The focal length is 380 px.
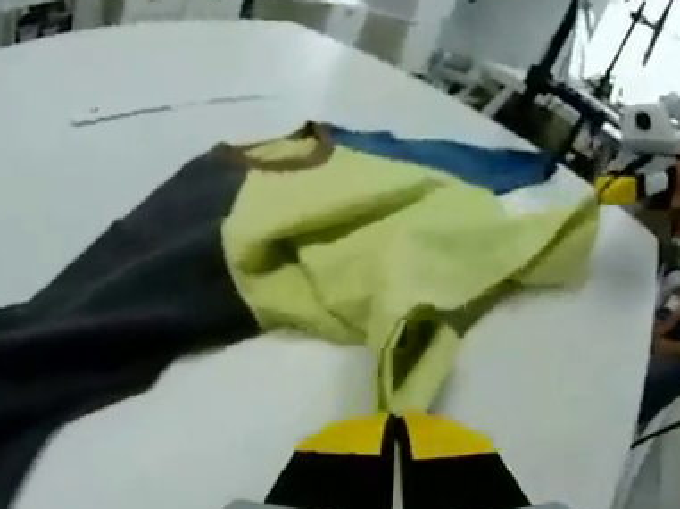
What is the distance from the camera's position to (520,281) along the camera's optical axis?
30.5 centimetres

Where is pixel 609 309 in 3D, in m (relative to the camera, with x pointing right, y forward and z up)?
(0.273, 0.313, -0.058)

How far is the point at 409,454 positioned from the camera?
3.41 inches

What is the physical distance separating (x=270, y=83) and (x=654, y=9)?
14.025 ft

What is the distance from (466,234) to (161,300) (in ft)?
0.775

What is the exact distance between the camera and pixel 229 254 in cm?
22.5

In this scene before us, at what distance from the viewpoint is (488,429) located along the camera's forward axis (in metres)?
0.194

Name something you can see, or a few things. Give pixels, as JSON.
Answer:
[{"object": "wide white counter", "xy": [40, 156]}]

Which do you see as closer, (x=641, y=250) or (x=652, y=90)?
(x=641, y=250)

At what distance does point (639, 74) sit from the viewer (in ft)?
8.984

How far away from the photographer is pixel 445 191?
1.201 ft

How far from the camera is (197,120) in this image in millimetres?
393

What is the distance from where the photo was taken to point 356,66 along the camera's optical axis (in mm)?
754

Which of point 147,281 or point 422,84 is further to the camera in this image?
point 422,84

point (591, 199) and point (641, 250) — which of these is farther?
point (641, 250)

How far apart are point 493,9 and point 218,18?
343.1cm

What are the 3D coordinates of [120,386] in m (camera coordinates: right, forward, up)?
(-0.115, 0.162, -0.066)

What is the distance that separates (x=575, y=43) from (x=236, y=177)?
820 mm
